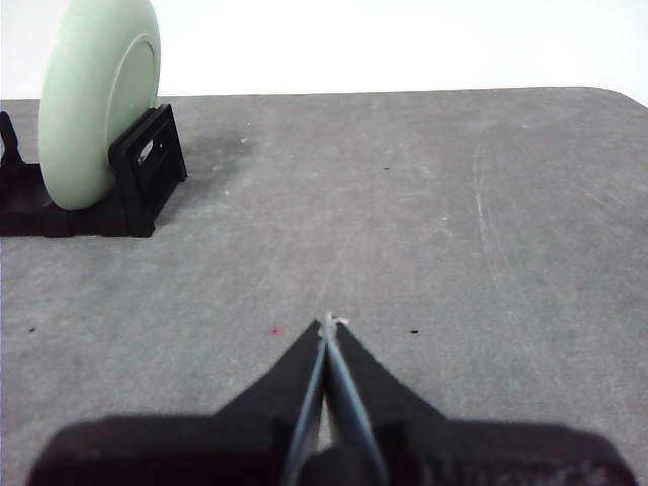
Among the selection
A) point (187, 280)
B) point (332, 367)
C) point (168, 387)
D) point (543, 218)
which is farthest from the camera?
point (543, 218)

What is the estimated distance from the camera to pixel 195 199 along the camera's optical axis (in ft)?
1.457

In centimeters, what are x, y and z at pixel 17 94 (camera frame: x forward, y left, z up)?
(73.7, 50.7, 23.7)

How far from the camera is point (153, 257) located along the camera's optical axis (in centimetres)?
36.4

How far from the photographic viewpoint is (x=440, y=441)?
55 millimetres

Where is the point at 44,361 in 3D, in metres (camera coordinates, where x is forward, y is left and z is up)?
(0.275, 0.173, -0.072)

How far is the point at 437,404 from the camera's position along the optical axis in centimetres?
24.5

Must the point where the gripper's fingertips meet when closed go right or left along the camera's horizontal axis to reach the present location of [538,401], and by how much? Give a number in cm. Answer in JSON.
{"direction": "right", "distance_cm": 11.0}

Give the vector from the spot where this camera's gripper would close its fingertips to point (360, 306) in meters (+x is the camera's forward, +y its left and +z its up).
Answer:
(0.177, -0.020, -0.018)

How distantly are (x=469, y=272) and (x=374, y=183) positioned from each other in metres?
0.161

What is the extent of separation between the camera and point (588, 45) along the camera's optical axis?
0.676 meters

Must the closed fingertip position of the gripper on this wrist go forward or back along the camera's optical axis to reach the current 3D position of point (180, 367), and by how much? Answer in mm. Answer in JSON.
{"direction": "forward", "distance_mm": 137}

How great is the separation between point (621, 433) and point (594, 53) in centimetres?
64.0

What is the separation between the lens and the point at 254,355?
0.908 ft

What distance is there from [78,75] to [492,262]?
0.315 m

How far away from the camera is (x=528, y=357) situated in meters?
0.269

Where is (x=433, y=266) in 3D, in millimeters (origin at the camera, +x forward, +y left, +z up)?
(344, -77, -19)

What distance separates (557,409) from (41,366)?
293mm

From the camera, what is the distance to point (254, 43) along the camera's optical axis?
68.8 centimetres

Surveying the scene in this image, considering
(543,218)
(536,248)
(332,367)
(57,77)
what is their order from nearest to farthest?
(332,367) → (57,77) → (536,248) → (543,218)

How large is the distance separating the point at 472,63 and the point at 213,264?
21.35 inches

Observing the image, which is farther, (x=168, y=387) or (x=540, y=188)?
(x=540, y=188)

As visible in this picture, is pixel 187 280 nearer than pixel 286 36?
Yes

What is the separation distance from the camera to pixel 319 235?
0.385 meters

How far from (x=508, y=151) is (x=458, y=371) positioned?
336 mm

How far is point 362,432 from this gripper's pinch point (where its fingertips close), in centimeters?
5.4

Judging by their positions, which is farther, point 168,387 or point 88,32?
point 88,32
